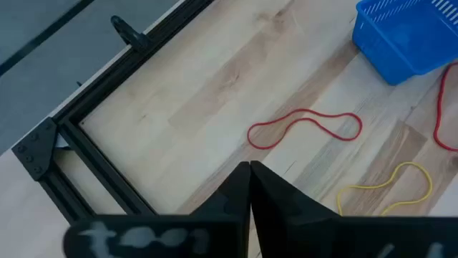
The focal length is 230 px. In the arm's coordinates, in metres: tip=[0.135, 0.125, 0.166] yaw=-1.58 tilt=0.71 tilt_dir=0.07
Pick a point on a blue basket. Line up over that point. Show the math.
Blue basket: pixel (406, 29)
Spot straight below the gripper: (249, 200)
Error right in the image ≈ 0.229 m
Error up in the image ≈ 0.229 m
Image right, in the arm's axes = (cos(yaw), sin(yaw)) = (cos(-1.58), sin(-1.58)) = (-0.009, -1.000)
Image up, in the arm's axes = (-sin(yaw), cos(yaw)) = (1.000, -0.009)
Move = error right × image right + error up × image up = 0.229 × (-0.009, -1.000) + 0.229 × (1.000, -0.009) = (0.227, -0.231) m
Target = tip + move = (0.135, 0.125) + (0.227, -0.231) = (0.362, -0.106) m
Length of the move = √(0.227² + (-0.231)²) = 0.324 m
Lined up to begin with (within 0.02 m)? 0.324 ≥ 0.02, so no
